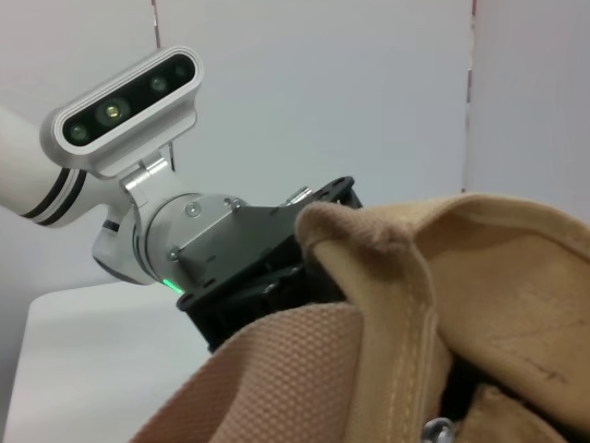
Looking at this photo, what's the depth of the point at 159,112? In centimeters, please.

28.0 centimeters

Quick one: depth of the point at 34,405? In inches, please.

23.4 inches

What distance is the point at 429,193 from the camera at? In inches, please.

36.0 inches

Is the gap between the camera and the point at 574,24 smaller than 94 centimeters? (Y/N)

Y

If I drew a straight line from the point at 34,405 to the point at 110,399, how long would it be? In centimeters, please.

6.8 centimeters

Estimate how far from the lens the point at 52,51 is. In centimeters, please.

71.6 centimeters

